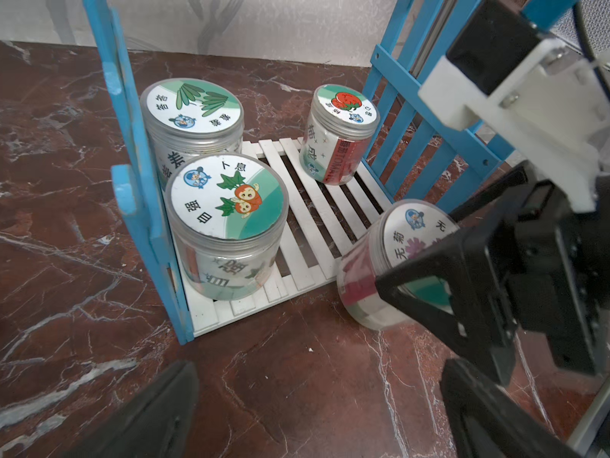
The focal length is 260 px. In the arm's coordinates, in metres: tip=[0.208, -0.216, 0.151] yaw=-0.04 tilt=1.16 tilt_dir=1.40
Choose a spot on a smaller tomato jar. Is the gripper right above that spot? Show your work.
Smaller tomato jar: at (344, 115)
Spot straight below the gripper: (265, 412)
Gap right in the image ~ 0.042 m
Gap up in the image ~ 0.253 m
Image right, in the arm's axes = (cos(yaw), sin(yaw)) = (cos(-0.04), sin(-0.04)) = (0.999, -0.040)
Image up, in the arm's axes = (-sin(yaw), cos(yaw)) = (0.040, 0.999)
Move = gap right * image right + gap up * image up = 0.042 * (0.999, -0.040) + 0.253 * (0.040, 0.999) = (0.052, 0.251) m
New position = tip + move = (0.208, -0.216) + (0.052, 0.251) = (0.260, 0.035) m
Distance to move = sqrt(0.052**2 + 0.251**2) = 0.256 m
Lined up (within 0.02 m)? 0.256 >= 0.02, so no
